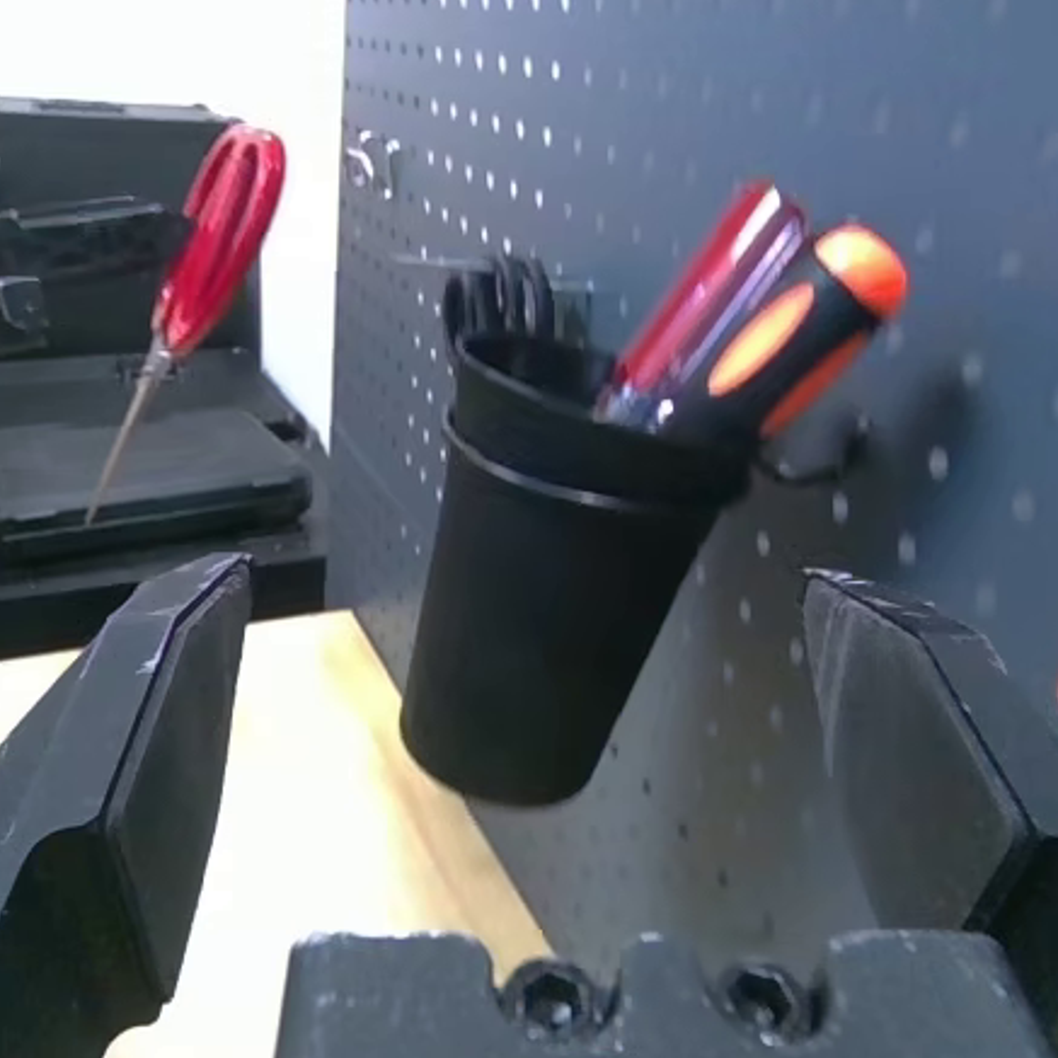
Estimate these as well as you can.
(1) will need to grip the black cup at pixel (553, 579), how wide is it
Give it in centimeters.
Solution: About 6 centimetres.
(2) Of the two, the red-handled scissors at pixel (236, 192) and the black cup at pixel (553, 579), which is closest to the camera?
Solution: The black cup.
